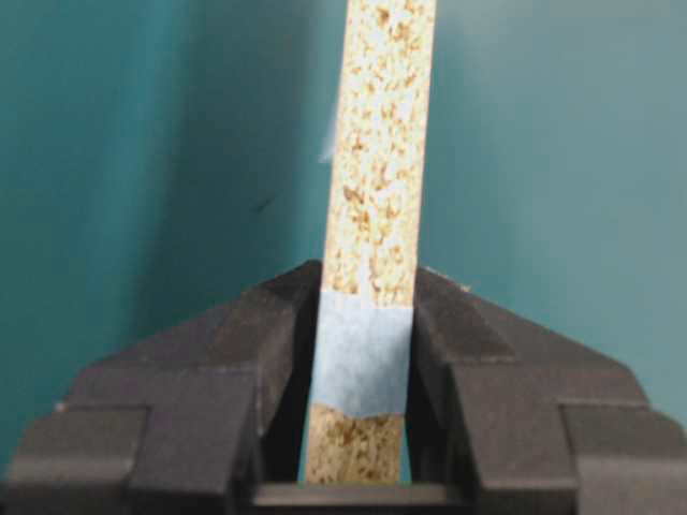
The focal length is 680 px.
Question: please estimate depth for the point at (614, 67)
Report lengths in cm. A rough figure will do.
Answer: 19cm

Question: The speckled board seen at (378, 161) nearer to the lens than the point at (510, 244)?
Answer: yes

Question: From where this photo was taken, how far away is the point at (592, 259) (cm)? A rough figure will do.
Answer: 19cm

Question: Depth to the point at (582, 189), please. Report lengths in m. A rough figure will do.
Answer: 0.19m

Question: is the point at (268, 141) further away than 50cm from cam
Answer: no

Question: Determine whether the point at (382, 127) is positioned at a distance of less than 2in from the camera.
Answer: no

